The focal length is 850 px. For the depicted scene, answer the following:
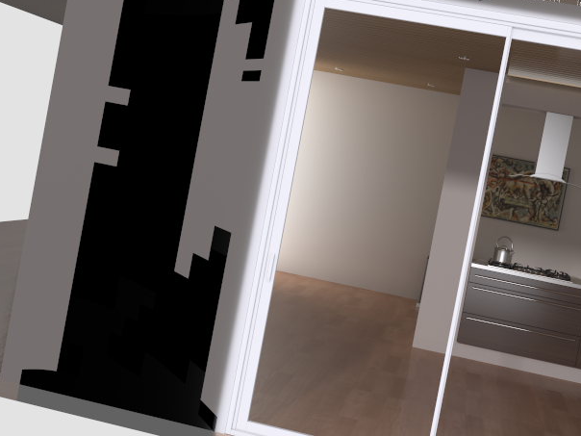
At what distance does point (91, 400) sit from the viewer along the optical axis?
5106mm

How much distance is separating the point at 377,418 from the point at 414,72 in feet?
15.1

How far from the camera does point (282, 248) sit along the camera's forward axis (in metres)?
11.4

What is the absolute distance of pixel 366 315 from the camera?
30.7ft

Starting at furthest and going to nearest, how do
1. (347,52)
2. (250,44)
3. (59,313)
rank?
1. (347,52)
2. (59,313)
3. (250,44)

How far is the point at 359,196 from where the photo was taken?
11.1 m

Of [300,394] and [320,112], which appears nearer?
[300,394]

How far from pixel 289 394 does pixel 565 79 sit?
3.74 metres

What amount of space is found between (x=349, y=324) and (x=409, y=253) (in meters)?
2.63

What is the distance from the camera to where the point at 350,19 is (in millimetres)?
6414

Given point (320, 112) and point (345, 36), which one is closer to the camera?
point (345, 36)

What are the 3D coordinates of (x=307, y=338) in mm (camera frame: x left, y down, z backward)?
(-155, 1077, -7729)

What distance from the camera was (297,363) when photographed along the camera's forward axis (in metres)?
6.80

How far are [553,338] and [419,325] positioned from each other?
48.8 inches

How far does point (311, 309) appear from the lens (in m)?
9.13

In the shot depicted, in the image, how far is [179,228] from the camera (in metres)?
4.95

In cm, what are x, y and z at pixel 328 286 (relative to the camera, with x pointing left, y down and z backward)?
(-49, 86, -1087)

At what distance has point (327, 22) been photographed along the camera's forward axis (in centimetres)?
679

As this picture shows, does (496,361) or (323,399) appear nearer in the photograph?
(323,399)

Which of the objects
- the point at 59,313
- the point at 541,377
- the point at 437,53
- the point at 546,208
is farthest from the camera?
the point at 546,208

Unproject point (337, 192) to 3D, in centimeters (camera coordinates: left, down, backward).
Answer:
(-62, -33, -1121)

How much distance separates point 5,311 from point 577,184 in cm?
702

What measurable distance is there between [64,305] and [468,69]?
4.52 metres
